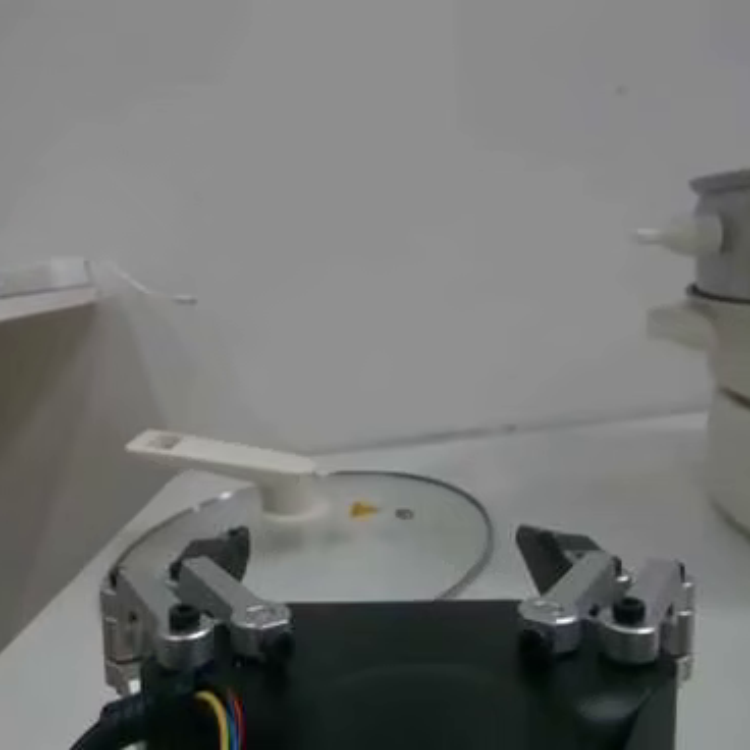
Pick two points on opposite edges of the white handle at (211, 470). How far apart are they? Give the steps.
Physical size ≈ 13.2 cm
Opposite edges: (141, 457), (320, 491)
Size in pixels = √((320 - 141)² + (491 - 457)²) = 182 px
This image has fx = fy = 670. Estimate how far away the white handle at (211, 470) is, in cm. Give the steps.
Depth = focal length · physical size / size in pixels = 670 · 13.2 / 182 = 48.6 cm
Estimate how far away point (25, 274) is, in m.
0.64
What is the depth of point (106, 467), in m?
0.76
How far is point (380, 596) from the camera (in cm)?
41.2
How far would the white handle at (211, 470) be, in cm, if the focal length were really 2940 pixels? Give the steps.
Depth = focal length · physical size / size in pixels = 2940 · 13.2 / 182 = 213.2 cm
